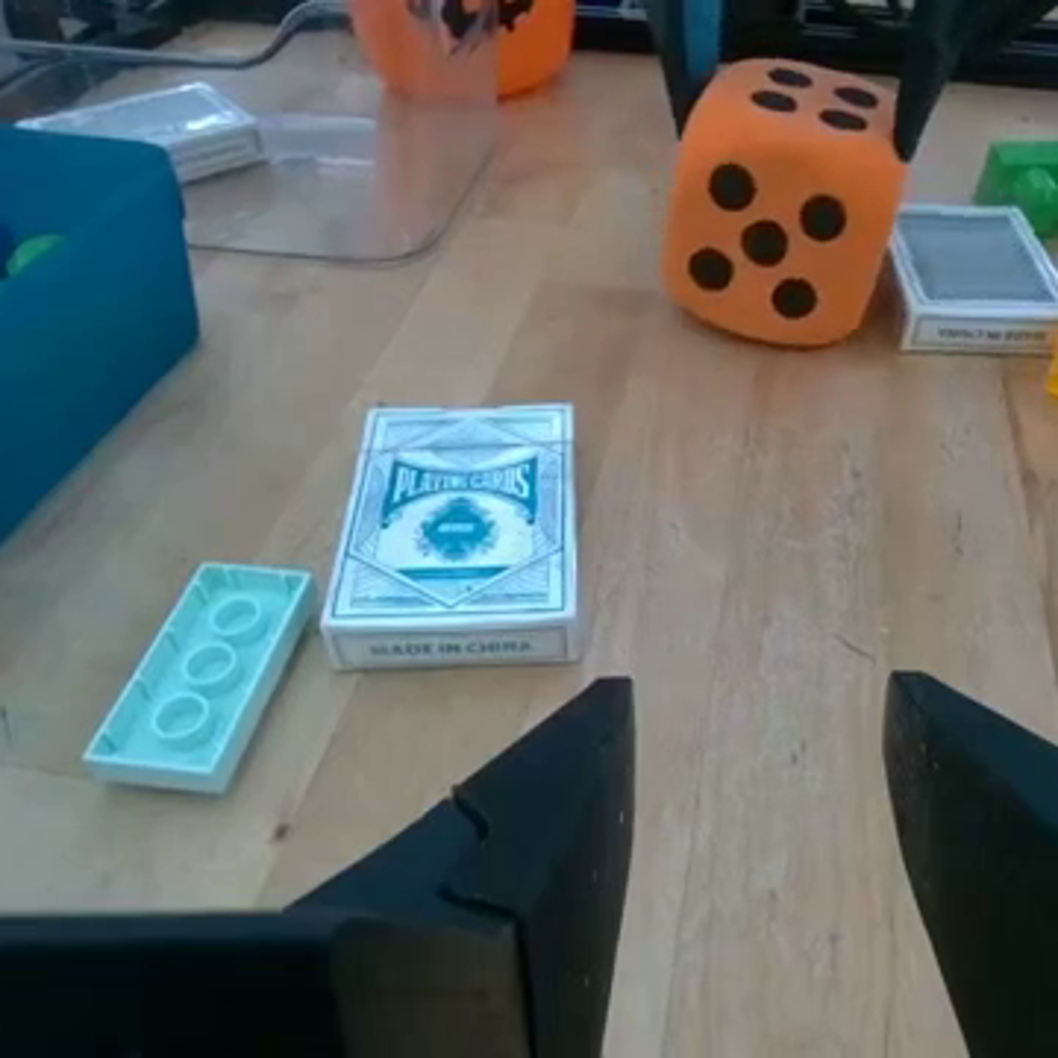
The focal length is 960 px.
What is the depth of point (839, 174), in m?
0.318
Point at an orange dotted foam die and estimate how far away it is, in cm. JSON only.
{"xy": [792, 171], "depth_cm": 32.0}
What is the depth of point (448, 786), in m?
0.231
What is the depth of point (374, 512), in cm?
27.0
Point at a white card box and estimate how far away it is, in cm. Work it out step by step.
Position in the image: (454, 592)
Edge pixels: (342, 540), (574, 532)
Size in pixels = sqrt((574 - 342)^2 + (540 - 532)^2) = 232 px
Physical size ≈ 6.4 cm
Depth = focal length * physical size / size in pixels = 960 * 6.4 / 232 = 26.5 cm
